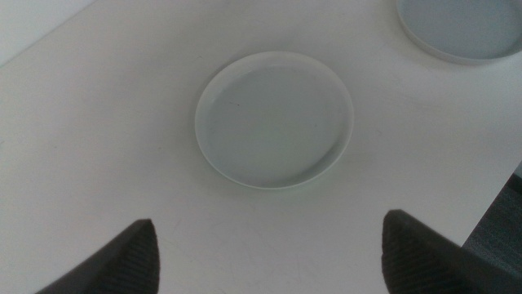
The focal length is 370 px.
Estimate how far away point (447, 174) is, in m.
0.408
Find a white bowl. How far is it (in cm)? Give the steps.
Pixel: (274, 111)
Edge pixels: (196, 120), (353, 120)
Span in the image = 353 - 196 = 157 px
Physical span ≈ 18.9 cm
Depth = focal length · physical span / span in the image = 370 · 18.9 / 157 = 44.5 cm
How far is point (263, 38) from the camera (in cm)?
53.4
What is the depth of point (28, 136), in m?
0.479
